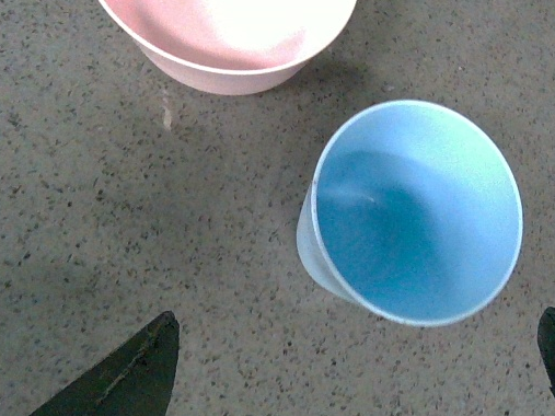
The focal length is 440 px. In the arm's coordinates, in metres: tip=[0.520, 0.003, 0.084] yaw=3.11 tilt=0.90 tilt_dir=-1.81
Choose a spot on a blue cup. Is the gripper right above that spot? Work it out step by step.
Blue cup: pixel (438, 238)
Going straight down, the gripper lands at: (275, 352)
Error right in the picture ~ 0.060 m
Error up in the picture ~ 0.046 m
Picture right, in the arm's axes = (cos(yaw), sin(yaw)) = (cos(3.11), sin(3.11)) = (-1.000, 0.032)
Picture up, in the arm's axes = (-sin(yaw), cos(yaw)) = (-0.032, -1.000)
Move = error right * picture right + error up * picture up = 0.060 * (-1.000, 0.032) + 0.046 * (-0.032, -1.000) = (-0.061, -0.044) m
Target = tip + move = (0.520, 0.003) + (-0.061, -0.044) = (0.459, -0.041) m
Length of the move = sqrt((-0.061)**2 + (-0.044)**2) = 0.075 m
Lined up (within 0.02 m)? 0.075 >= 0.02, so no
